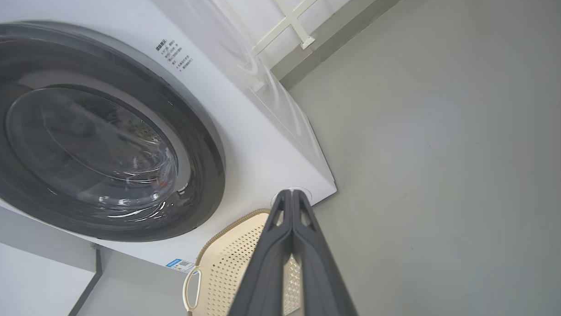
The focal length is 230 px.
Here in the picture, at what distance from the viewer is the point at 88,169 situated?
0.467 m

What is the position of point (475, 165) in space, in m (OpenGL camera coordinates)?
(0.349, -0.014, -0.383)

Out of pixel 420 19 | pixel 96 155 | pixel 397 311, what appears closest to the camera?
pixel 397 311

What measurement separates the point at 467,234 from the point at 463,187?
3.37 inches

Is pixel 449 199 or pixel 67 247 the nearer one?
pixel 449 199

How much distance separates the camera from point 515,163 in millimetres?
344

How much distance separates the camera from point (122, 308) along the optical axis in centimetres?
94.1

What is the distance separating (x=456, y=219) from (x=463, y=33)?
1.717ft

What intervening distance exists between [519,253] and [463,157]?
0.179m

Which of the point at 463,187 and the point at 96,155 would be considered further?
the point at 96,155

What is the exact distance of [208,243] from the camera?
57.5 centimetres

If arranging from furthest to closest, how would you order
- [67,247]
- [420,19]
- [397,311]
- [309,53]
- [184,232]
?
[67,247], [309,53], [420,19], [184,232], [397,311]

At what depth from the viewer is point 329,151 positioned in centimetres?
64.9

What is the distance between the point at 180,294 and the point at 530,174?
927mm

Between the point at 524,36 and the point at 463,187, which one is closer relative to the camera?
the point at 463,187

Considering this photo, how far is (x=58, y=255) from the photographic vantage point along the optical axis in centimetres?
130.3

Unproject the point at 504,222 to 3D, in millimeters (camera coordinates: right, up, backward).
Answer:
(336, -97, -314)

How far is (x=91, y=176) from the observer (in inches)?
18.89

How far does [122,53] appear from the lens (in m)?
0.284

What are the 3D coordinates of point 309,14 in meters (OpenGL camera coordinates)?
(0.141, 0.683, -1.045)

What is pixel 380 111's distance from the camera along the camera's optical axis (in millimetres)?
610

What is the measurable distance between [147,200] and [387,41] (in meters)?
0.889

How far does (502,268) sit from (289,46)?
42.74 inches
